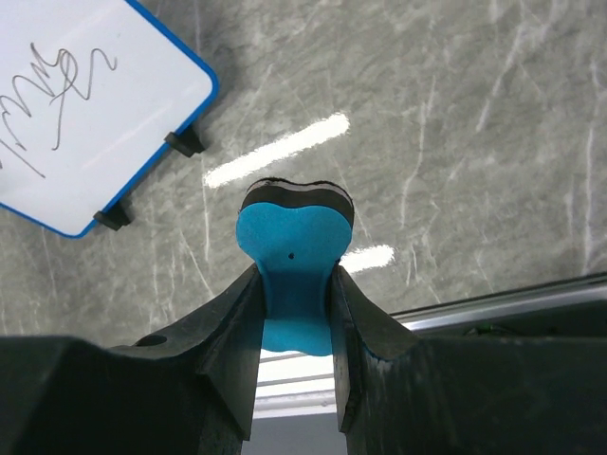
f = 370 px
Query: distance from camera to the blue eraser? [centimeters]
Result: 11.9 centimeters
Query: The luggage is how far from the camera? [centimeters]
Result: I can't spot any luggage.
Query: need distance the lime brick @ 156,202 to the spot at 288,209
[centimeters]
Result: I can't find the lime brick in this picture.
